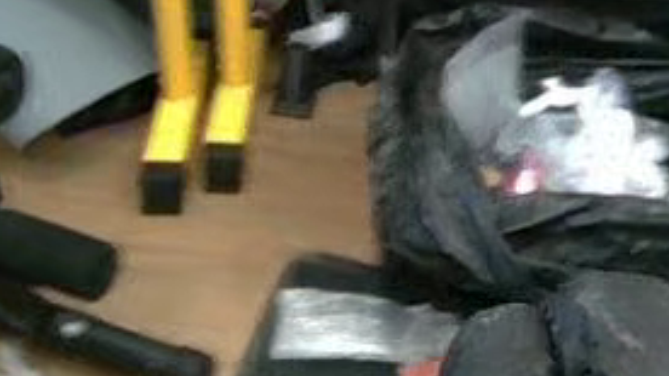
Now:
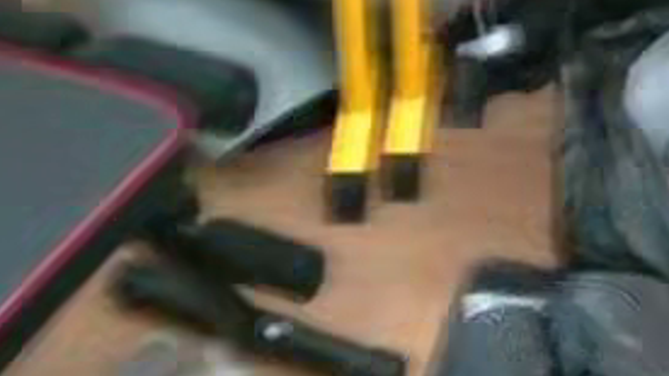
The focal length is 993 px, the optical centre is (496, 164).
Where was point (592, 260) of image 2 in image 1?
[404, 256]
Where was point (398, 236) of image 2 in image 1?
[216, 229]
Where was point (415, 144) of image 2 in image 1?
[239, 134]
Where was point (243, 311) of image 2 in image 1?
[38, 308]
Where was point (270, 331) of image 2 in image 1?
[67, 328]
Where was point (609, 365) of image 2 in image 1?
on the gripper
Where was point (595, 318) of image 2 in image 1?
on the gripper
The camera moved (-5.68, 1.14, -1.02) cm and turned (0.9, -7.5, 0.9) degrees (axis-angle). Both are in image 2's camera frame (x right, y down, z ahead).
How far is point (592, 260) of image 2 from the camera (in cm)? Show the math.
Match in image 1: (404, 256)
Lens distortion: small
With the camera's turn undone = (404, 256) rotated by (-0.9, 7.5, -0.9) degrees = (536, 272)
Parallax in x = 536 − 592 = -56 px
Pixels from centre = 536 − 496 = 40 px
Depth = (focal length × move right − pixels from centre × move ahead) ÷ parallax = (993 × (-5.68) − 40 × (-1.02)) ÷ (-56) = (-5640.24 − (-40.8)) ÷ (-56) = -5599.44 ÷ (-56) = 100.0 cm
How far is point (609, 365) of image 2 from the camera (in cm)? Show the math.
Match in image 1: it moves with the camera, so can't triangulate
Estimated depth ≈ 8.2 cm
